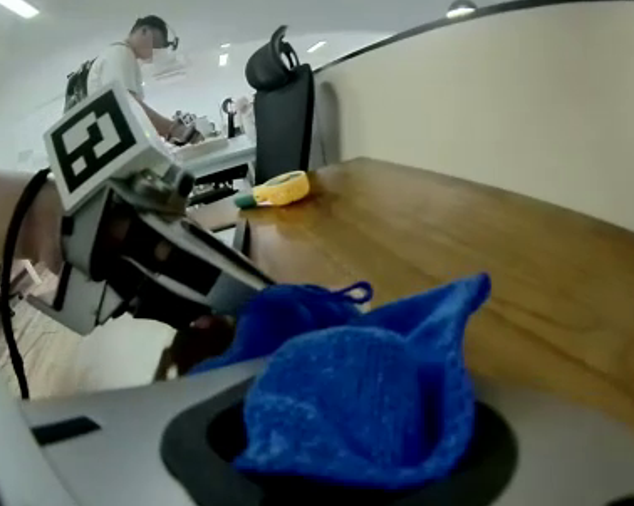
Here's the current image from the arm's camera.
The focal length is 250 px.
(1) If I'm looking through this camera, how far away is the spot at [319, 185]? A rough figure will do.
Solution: Roughly 0.49 meters from the viewpoint.
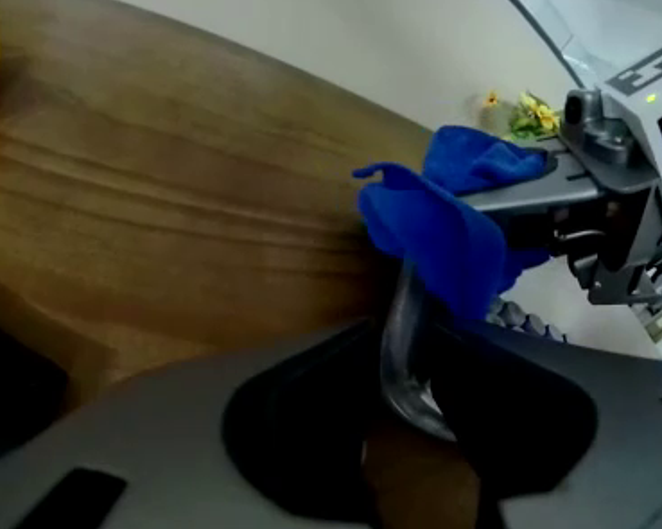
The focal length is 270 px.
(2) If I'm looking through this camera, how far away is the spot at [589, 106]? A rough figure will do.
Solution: Roughly 0.09 meters from the viewpoint.
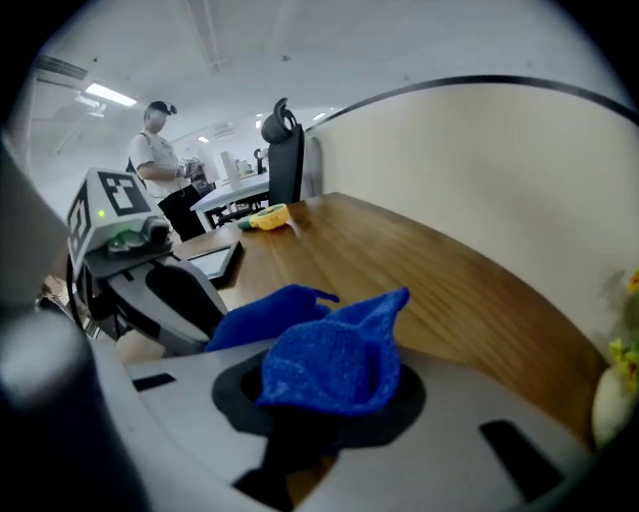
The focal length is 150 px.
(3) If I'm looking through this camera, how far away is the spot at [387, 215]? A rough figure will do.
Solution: Roughly 0.32 meters from the viewpoint.
